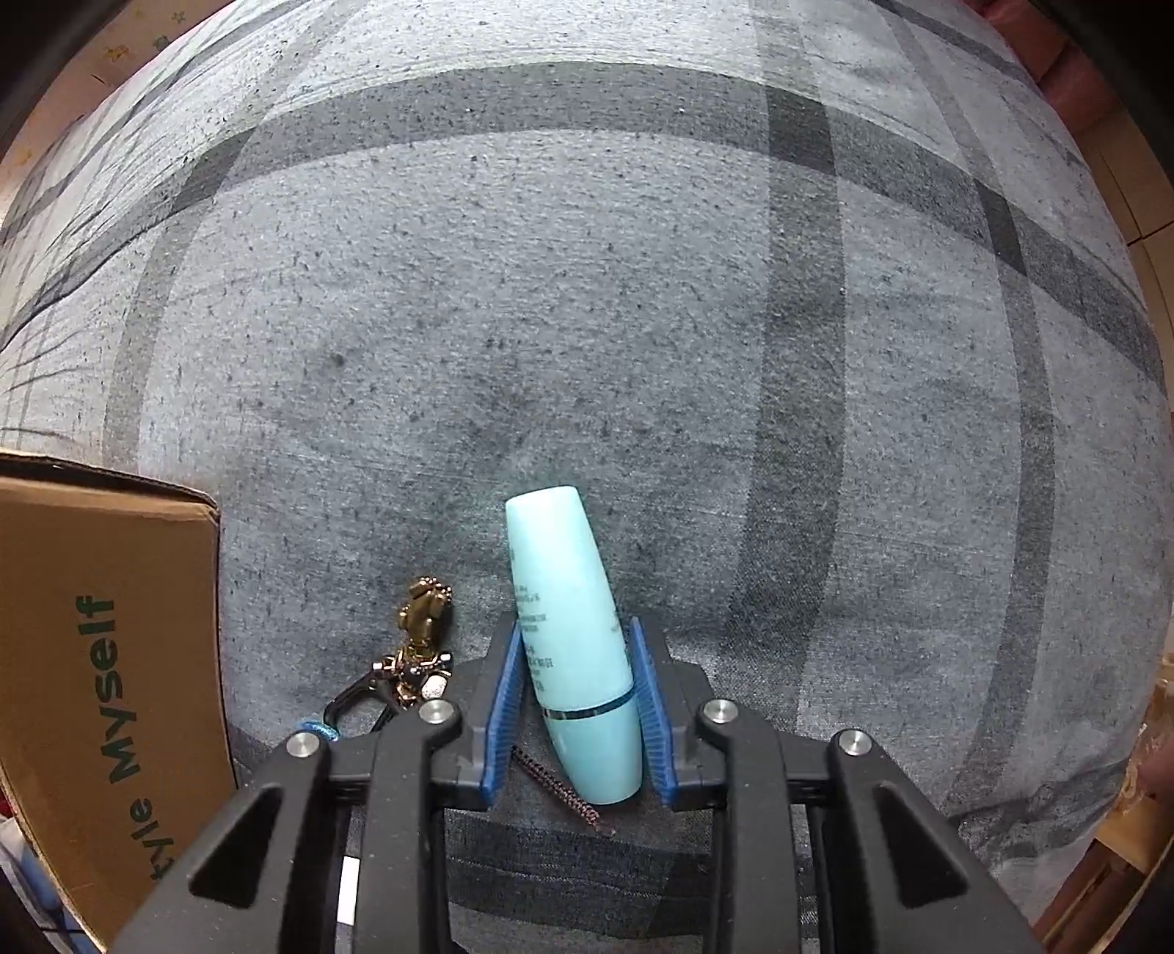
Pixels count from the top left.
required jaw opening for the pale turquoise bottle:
25 millimetres
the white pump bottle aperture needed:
no white pump bottle in view
